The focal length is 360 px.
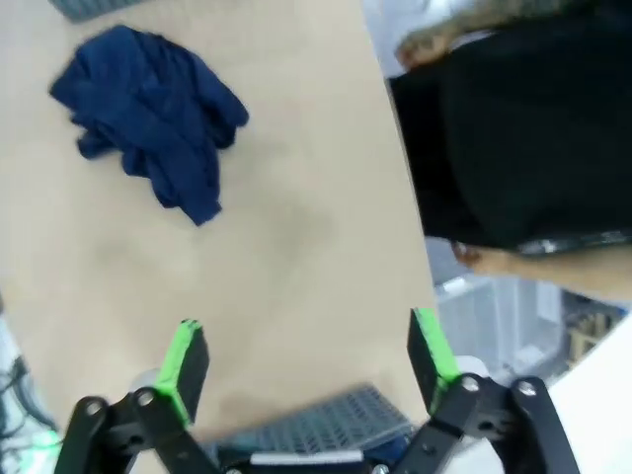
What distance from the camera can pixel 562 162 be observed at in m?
0.364

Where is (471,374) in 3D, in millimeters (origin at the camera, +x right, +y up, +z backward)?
(46, -39, -96)

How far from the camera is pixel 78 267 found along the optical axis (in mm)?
379

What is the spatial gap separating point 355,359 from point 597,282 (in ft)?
1.259

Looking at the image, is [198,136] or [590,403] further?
[590,403]

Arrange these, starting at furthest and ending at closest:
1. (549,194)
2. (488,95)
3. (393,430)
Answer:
(488,95) > (549,194) > (393,430)

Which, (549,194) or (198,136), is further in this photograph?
(549,194)

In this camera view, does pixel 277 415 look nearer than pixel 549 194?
No

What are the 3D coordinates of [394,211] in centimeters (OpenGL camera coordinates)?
(10.6, 4.4, -47.5)

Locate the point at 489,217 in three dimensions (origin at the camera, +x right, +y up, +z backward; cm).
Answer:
(26.9, 4.2, -51.5)

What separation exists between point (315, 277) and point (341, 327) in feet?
0.255

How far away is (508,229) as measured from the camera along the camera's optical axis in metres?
0.504

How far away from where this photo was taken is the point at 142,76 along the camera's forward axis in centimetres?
29.0

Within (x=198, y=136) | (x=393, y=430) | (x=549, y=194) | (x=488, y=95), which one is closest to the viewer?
(x=198, y=136)

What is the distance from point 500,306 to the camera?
1.561 metres

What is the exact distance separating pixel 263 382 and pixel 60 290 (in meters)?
0.294

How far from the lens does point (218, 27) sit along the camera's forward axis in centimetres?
39.1

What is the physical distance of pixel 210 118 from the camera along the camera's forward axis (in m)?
0.360

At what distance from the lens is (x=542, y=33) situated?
343 mm

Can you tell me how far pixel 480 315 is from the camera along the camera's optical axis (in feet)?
5.080

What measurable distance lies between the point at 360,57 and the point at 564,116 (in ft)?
0.905

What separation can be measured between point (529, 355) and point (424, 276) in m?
1.679

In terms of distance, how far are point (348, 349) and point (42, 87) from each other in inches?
21.50
